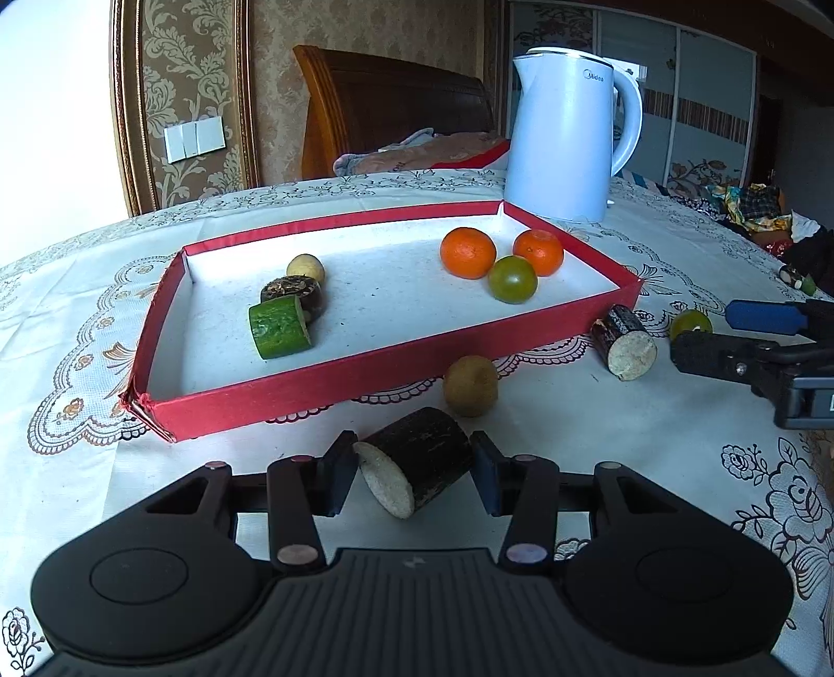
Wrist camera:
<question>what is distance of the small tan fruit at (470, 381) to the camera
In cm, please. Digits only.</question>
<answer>17.7</answer>
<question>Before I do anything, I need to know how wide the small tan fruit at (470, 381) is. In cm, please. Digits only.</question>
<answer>2.6</answer>
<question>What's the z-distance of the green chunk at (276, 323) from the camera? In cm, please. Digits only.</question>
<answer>20.0</answer>
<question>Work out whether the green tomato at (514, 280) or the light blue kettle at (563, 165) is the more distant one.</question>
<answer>light blue kettle</answer>
